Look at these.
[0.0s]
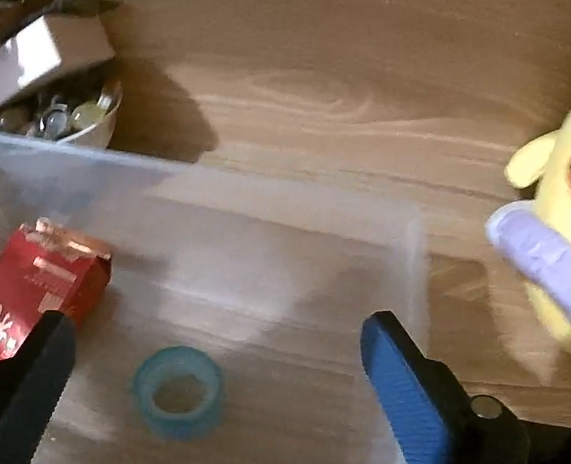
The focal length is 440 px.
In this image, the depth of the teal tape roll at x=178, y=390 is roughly 0.18 m.
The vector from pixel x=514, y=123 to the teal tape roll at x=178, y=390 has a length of 0.27 m.
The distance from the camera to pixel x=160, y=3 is 0.25 m.
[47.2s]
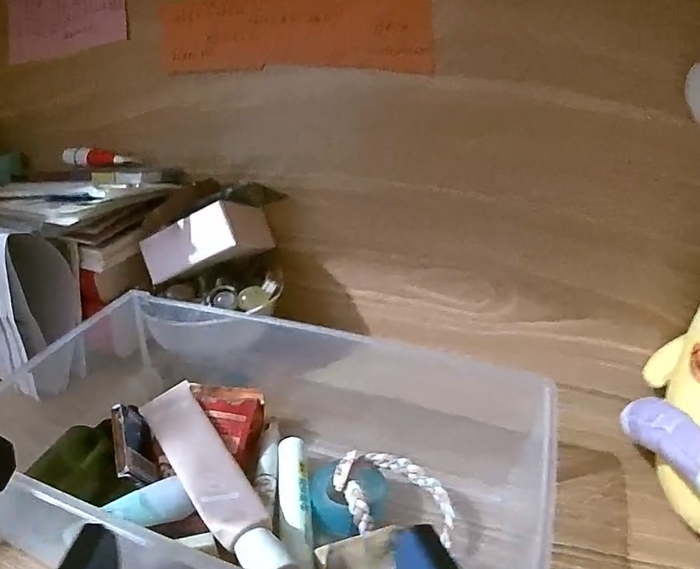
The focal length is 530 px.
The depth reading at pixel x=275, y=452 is 0.28 m.
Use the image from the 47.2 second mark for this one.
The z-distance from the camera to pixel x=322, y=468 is 0.26 m.
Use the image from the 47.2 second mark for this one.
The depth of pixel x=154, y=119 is 0.40 m.
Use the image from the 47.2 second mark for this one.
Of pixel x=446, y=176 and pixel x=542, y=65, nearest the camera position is pixel x=542, y=65.
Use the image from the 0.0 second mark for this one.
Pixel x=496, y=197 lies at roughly 0.31 m from the camera.
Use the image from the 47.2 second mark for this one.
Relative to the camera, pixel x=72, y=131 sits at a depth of 0.42 m.
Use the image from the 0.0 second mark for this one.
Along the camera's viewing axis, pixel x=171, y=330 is 0.21 m out.
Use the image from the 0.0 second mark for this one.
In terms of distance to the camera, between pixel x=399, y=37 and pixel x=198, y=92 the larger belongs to pixel x=198, y=92.
